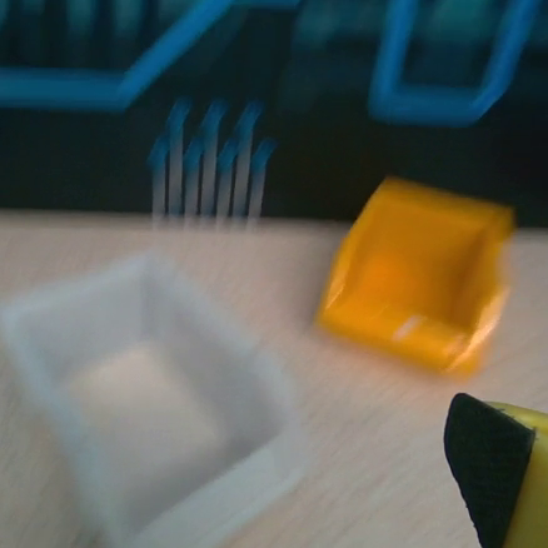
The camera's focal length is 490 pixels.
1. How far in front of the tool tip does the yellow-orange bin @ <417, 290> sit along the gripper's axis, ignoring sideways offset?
34.0 centimeters
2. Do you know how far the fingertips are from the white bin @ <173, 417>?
25.6 centimeters
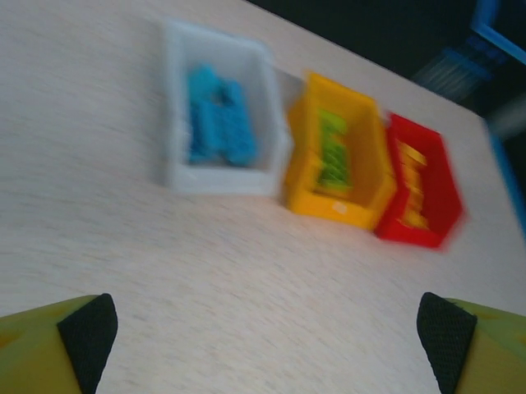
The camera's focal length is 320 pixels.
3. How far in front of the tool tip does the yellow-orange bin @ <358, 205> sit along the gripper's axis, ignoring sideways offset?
28.6 centimeters
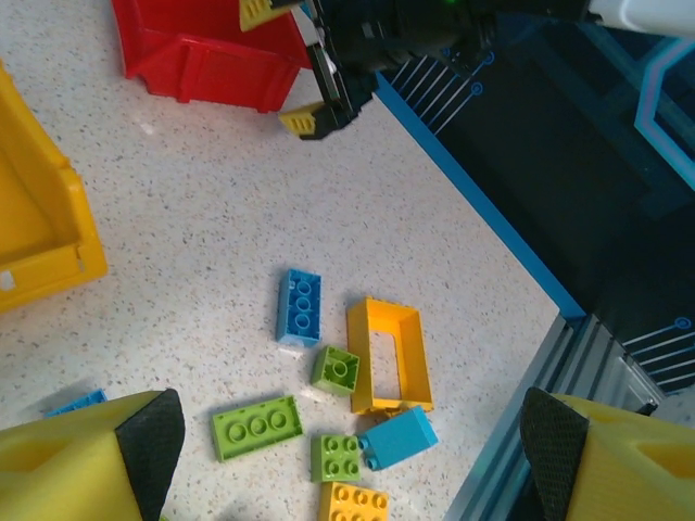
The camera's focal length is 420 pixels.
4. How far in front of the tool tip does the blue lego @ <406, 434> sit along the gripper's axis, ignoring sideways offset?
16.7 centimeters
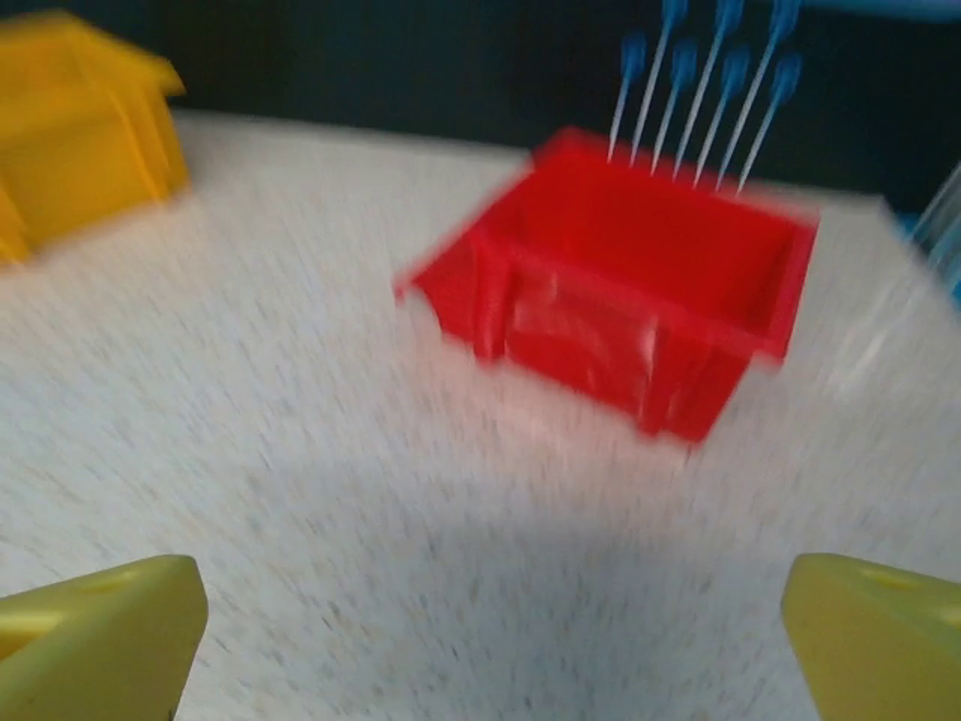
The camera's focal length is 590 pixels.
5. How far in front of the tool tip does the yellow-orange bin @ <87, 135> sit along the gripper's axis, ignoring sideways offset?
28.7 centimeters
